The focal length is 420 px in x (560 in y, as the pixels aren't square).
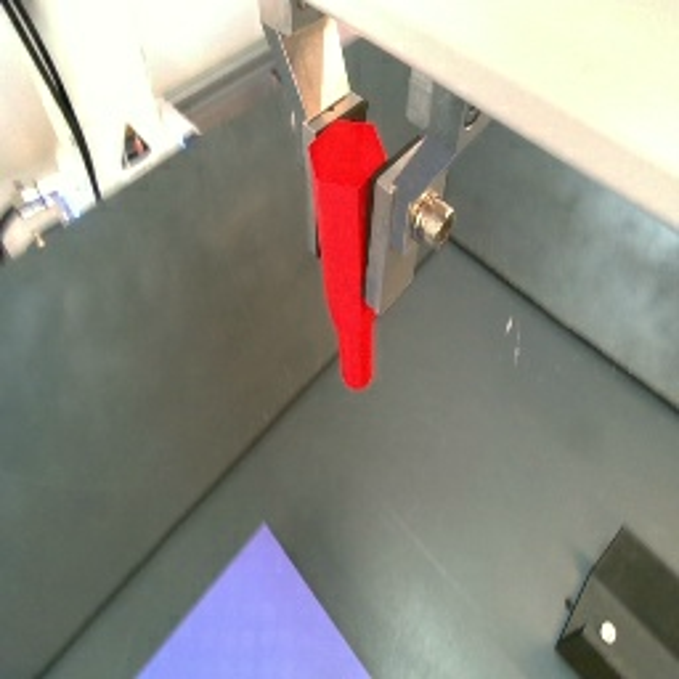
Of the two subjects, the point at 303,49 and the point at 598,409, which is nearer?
the point at 303,49

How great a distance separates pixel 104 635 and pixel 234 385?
0.18 m

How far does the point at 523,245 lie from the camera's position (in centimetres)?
48.3

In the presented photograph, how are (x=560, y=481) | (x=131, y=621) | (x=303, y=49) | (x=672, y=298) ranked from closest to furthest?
(x=303, y=49), (x=131, y=621), (x=560, y=481), (x=672, y=298)

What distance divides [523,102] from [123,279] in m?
0.34

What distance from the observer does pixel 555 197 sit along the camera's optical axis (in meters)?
0.46

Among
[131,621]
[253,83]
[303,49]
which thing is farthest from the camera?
[253,83]

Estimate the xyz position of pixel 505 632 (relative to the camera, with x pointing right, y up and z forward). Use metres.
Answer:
(0.137, -0.172, 0.324)

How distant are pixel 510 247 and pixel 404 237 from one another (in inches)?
16.67

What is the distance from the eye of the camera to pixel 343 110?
13.5cm

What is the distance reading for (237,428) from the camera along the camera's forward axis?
15.39 inches

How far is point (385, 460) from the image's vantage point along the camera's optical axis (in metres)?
0.40

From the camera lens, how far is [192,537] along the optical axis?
14.37 inches

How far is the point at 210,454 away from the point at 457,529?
226 millimetres

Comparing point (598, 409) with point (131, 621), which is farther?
point (598, 409)

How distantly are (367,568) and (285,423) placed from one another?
5.16 inches

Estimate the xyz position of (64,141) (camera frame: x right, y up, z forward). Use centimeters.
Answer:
(-28.9, 16.3, 44.5)

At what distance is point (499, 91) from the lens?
0.07 metres

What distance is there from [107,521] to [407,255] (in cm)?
31.2

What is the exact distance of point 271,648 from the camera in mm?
275

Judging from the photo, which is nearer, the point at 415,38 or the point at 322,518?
the point at 415,38

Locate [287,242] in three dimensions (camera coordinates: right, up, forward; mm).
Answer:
(-44, 75, 415)

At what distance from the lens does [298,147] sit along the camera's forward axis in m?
0.42
